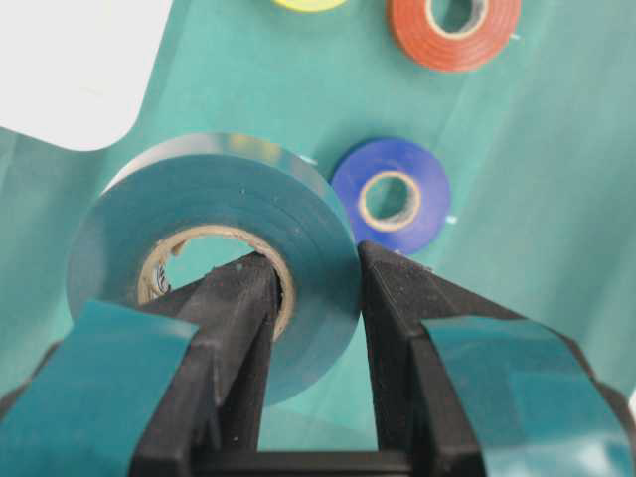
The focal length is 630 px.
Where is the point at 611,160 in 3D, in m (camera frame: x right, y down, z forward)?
(0.201, -0.049, 0.416)

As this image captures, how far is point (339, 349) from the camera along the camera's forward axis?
15.9cm

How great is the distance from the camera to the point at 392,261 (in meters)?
0.134

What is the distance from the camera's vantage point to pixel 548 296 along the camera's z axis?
1.438ft

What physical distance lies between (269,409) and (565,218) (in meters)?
0.241

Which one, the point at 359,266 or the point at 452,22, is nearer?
the point at 359,266

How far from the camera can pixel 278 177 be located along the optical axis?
0.139 meters

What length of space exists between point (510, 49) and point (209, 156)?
1.006 feet

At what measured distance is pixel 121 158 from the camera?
1.247ft

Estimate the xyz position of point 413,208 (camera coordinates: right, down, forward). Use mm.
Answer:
(66, -16, 391)

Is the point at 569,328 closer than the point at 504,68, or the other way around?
the point at 504,68

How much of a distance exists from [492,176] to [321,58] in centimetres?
13.4

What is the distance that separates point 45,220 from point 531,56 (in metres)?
0.317

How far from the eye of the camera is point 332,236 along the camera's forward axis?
0.146 m

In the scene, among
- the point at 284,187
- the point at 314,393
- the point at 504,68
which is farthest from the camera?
the point at 314,393

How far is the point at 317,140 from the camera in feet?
1.278

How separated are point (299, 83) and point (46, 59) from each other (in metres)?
0.148

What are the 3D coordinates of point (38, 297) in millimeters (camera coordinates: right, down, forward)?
(-172, 41, 403)

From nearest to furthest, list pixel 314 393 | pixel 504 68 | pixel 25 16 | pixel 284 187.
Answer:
pixel 284 187 < pixel 25 16 < pixel 504 68 < pixel 314 393

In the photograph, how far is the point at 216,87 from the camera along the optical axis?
1.230 ft

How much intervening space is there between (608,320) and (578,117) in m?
0.149

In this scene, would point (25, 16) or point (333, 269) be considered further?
point (25, 16)

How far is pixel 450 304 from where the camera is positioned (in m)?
0.103
